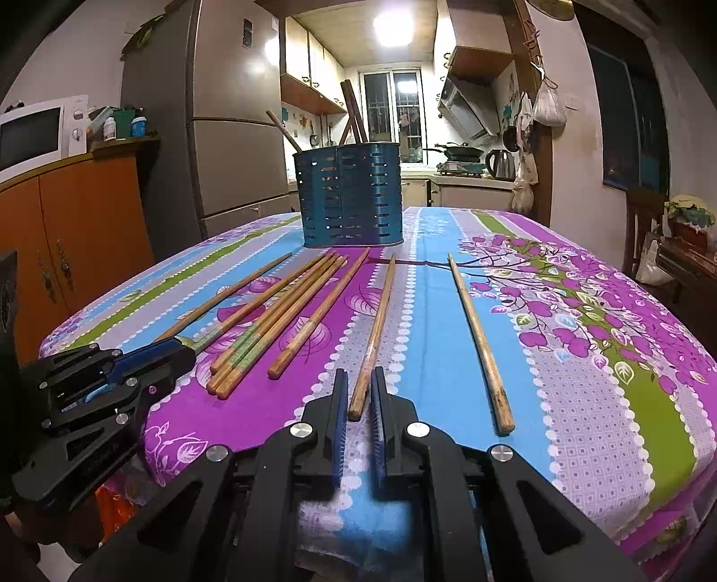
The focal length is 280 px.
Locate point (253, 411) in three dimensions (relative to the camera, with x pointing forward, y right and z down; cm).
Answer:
(12.1, -5.1, 5.2)

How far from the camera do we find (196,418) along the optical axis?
0.114 m

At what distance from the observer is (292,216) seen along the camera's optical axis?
744 millimetres

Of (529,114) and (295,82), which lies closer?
(529,114)

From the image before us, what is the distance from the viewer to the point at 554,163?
95.7 cm

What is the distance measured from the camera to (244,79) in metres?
0.753

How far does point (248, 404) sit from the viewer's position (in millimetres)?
125

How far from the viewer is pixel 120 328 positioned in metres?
0.206

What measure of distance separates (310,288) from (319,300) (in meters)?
0.024

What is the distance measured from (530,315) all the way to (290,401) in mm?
174

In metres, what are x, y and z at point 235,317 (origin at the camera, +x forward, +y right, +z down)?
(0.204, -0.096, 0.010)

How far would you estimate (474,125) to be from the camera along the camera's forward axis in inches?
73.48

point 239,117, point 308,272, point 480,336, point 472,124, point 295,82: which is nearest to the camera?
point 480,336

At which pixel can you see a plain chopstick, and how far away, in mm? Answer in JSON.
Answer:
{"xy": [374, 336], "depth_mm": 170}

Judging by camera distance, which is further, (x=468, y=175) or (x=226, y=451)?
(x=468, y=175)

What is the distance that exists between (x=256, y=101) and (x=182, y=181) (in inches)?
19.04

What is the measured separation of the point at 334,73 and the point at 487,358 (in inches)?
129.82

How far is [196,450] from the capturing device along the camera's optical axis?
0.095 metres
